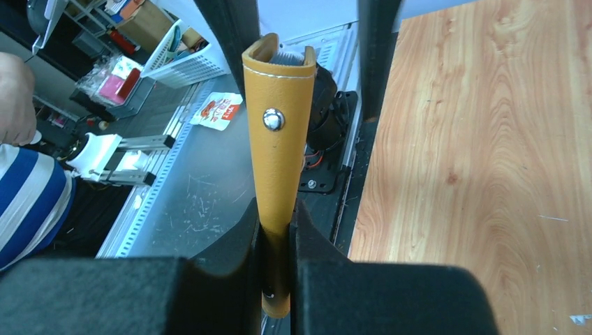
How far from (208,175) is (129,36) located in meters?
4.10

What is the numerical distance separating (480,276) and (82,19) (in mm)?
5188

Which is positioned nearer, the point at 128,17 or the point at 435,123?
the point at 435,123

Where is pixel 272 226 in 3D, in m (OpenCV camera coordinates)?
(-0.007, 0.021, 0.103)

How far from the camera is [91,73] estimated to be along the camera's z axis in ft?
11.40

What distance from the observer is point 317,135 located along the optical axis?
46.5 cm

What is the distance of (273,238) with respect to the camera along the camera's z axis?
4.08 inches

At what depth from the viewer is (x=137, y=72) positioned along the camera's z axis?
11.087 ft

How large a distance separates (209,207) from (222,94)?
12.75 inches

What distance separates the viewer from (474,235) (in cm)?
33.5

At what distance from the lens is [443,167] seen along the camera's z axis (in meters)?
0.39

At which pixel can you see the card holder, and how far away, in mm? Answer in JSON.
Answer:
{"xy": [279, 153], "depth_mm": 90}

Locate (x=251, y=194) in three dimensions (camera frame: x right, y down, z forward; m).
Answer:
(-0.075, 0.052, 0.546)

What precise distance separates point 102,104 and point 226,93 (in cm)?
345.0

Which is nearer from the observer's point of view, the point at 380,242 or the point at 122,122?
the point at 380,242

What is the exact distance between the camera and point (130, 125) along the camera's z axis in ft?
10.50

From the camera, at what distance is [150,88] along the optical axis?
344.4cm

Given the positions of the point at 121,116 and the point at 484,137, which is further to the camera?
the point at 121,116
